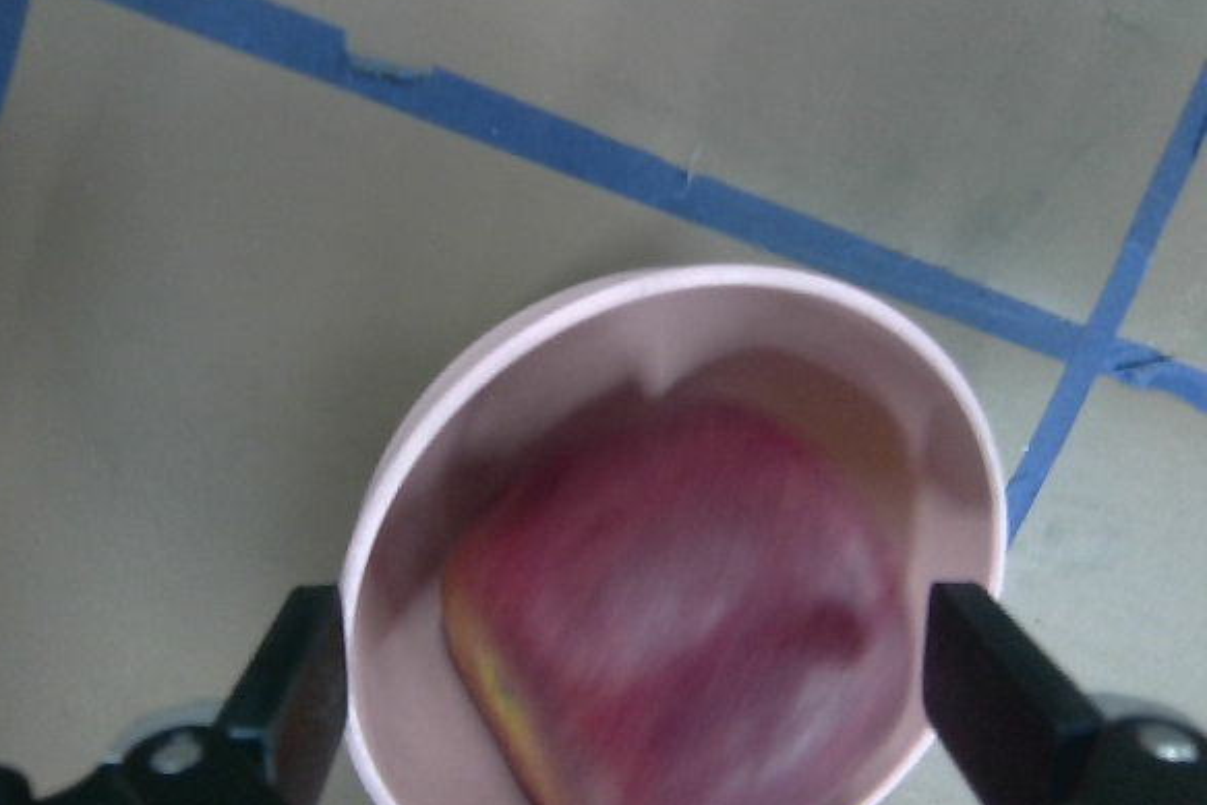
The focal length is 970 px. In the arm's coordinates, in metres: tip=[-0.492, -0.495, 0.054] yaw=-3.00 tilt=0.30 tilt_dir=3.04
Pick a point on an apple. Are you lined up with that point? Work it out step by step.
Apple: pixel (680, 642)
Going straight down, the gripper lands at: (631, 616)
Offset right in the image ≈ 0.008 m
Offset up in the image ≈ -0.003 m
Image right, in the arm's axes = (cos(yaw), sin(yaw)) = (cos(-3.00), sin(-3.00)) = (-0.990, -0.141)
Image up, in the arm's axes = (-sin(yaw), cos(yaw)) = (0.141, -0.990)
Move = offset right × image right + offset up × image up = 0.008 × (-0.990, -0.141) + (-0.003) × (0.141, -0.990) = (-0.008, 0.002) m
Target = tip + move = (-0.492, -0.495) + (-0.008, 0.002) = (-0.500, -0.493) m
Length of the move = √((-0.008)² + 0.002²) = 0.008 m
Lined up (within 0.02 m)? 0.008 < 0.02, so yes
